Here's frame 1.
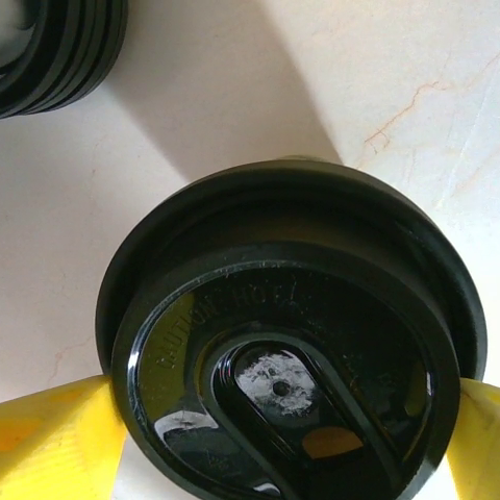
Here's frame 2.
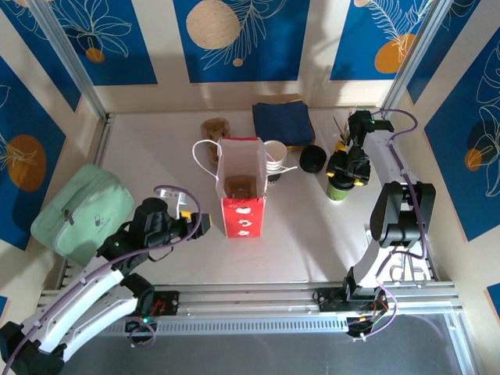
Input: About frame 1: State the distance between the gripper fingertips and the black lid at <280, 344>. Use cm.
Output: 1.7 cm
